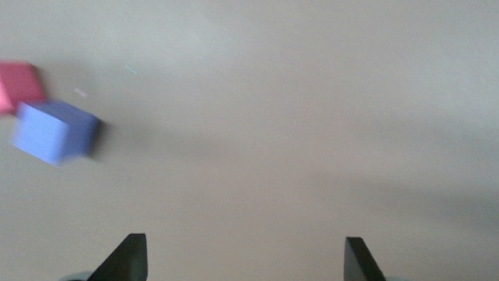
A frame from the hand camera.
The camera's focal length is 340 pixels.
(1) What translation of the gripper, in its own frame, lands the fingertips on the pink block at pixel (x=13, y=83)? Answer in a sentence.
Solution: I can touch the pink block at pixel (x=13, y=83) with my fingertips by moving 32 centimeters to the left, 9 centimeters up and 28 centimeters forward.
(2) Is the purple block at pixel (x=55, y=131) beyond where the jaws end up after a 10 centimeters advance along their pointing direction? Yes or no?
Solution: yes
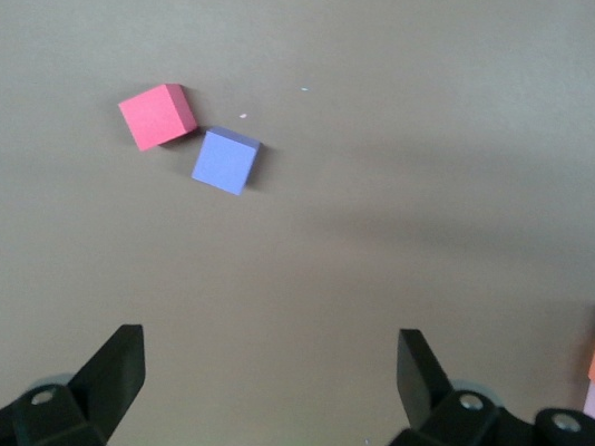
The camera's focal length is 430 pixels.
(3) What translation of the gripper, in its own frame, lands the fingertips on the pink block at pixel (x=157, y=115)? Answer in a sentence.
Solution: I can touch the pink block at pixel (x=157, y=115) with my fingertips by moving 15 centimeters to the left, 12 centimeters up and 34 centimeters forward.
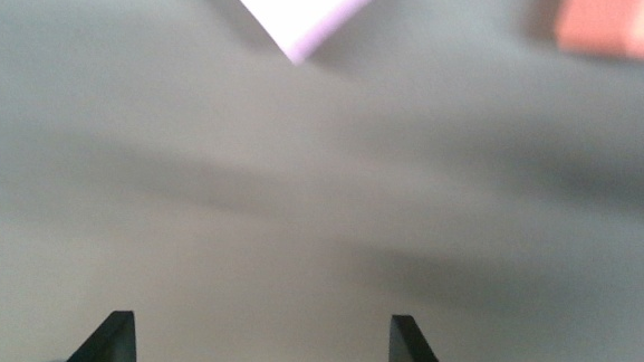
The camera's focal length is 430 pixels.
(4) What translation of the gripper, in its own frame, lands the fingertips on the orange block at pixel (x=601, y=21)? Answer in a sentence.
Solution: I can touch the orange block at pixel (x=601, y=21) with my fingertips by moving 17 centimeters to the right, 13 centimeters up and 6 centimeters forward.
